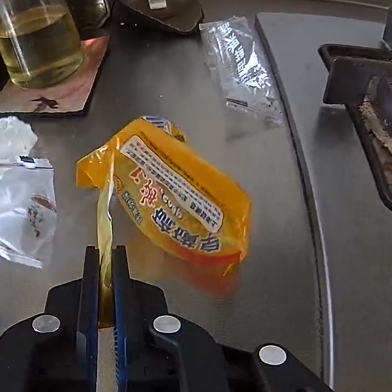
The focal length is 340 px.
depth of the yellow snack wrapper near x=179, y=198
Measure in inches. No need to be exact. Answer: Maybe 6 inches.
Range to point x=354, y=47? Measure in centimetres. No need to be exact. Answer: About 31 centimetres.
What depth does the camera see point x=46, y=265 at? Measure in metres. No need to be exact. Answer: I'd say 0.19 metres.
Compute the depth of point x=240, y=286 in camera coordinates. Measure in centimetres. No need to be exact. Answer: Estimated at 18 centimetres.
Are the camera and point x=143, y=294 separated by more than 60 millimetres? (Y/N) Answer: Y.
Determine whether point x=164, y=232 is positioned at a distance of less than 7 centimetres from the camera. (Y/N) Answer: N.
